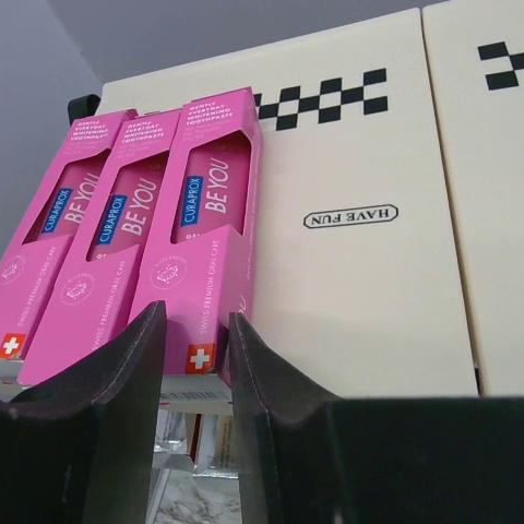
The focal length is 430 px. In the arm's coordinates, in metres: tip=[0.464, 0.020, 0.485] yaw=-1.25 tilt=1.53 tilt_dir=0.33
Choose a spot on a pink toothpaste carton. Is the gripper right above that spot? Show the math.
Pink toothpaste carton: pixel (197, 268)
Spot straight below the gripper: (197, 321)
Error right in the image ≈ -0.001 m
Error up in the image ≈ 0.022 m
Image right, in the arm's axes = (cos(yaw), sin(yaw)) = (cos(-1.25), sin(-1.25)) = (0.315, -0.949)
Image up, in the arm's axes = (-sin(yaw), cos(yaw)) = (0.949, 0.315)
Move = error right · image right + error up · image up = -0.001 · (0.315, -0.949) + 0.022 · (0.949, 0.315) = (0.021, 0.008) m
Target = tip + move = (0.464, 0.020) + (0.021, 0.008) = (0.485, 0.028) m
Length of the move = √(0.021² + 0.008²) = 0.022 m
Lined up (within 0.02 m)? 0.022 ≥ 0.02, so no
